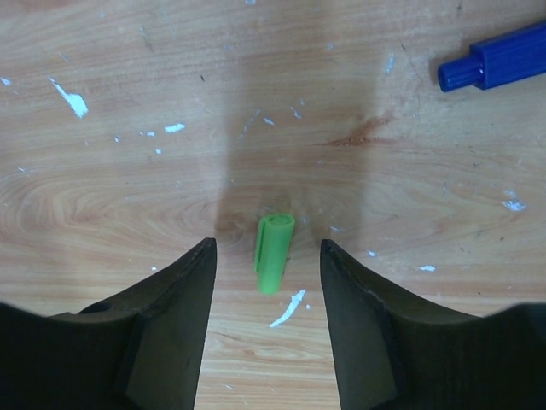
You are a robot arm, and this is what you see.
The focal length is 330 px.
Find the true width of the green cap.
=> 0.6 in
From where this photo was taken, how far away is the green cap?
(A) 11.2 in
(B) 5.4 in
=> (B)
